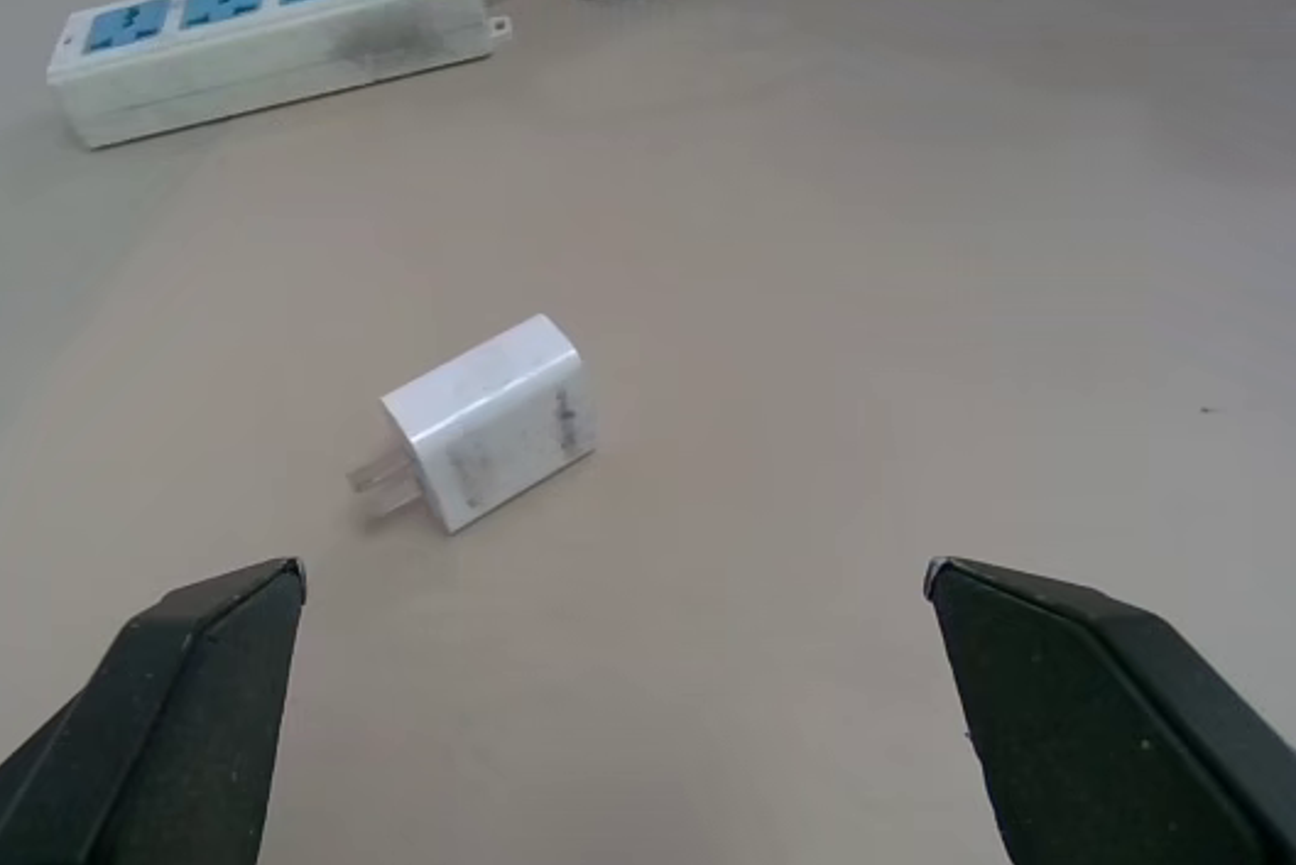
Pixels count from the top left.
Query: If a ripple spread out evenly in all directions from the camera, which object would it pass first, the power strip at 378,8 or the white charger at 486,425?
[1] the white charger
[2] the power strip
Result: 1
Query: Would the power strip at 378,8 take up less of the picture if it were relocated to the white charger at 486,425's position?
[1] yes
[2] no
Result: 2
